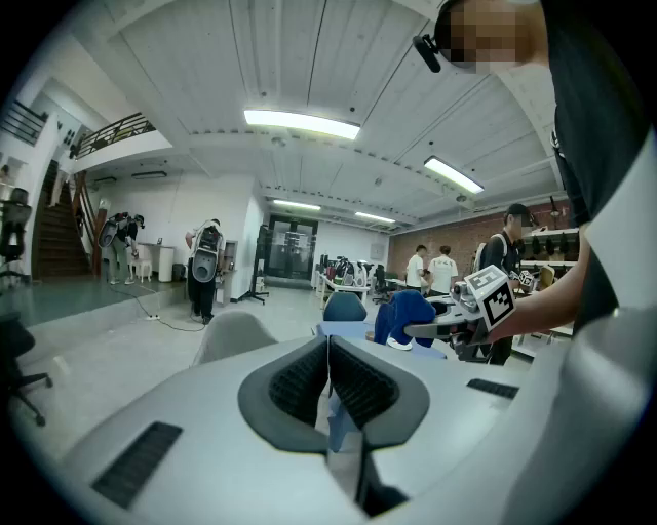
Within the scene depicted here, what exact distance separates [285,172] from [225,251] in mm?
2153

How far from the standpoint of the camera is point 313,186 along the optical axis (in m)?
3.678

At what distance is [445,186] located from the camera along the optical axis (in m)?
2.674

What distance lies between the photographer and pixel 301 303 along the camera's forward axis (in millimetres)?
3840

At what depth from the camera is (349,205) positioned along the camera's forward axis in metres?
4.410

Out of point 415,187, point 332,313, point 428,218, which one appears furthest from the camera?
point 428,218

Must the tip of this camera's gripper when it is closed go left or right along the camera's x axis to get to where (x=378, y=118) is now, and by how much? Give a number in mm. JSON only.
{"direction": "right", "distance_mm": 630}

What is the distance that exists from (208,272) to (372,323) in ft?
7.015

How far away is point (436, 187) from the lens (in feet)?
8.640

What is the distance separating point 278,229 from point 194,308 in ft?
11.527

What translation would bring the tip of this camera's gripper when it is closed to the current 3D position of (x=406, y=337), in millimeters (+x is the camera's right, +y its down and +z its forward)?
(131, 85, 130)

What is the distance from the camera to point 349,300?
1.591 metres

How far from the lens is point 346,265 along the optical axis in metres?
2.630

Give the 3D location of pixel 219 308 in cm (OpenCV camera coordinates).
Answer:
(-205.8, 92.7, 254.6)

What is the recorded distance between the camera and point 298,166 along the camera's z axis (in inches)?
112.54

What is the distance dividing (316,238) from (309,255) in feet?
2.071

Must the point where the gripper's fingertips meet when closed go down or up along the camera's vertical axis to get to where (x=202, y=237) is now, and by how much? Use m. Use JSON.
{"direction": "up", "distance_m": 0.368}

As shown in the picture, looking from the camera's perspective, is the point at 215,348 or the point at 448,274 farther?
the point at 448,274

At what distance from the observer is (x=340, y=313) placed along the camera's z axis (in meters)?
1.514

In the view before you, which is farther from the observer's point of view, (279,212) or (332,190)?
(279,212)

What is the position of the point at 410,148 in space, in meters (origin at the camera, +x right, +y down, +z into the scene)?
(1.264, -1.709, 1.910)

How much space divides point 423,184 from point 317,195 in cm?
270.3

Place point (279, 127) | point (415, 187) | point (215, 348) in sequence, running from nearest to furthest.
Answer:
point (215, 348)
point (279, 127)
point (415, 187)

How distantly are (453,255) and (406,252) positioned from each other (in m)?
1.753

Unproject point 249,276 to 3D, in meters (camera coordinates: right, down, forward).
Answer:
(-2.068, 0.448, 3.897)

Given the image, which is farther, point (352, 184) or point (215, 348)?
point (352, 184)

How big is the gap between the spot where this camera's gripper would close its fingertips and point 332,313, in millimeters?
1460
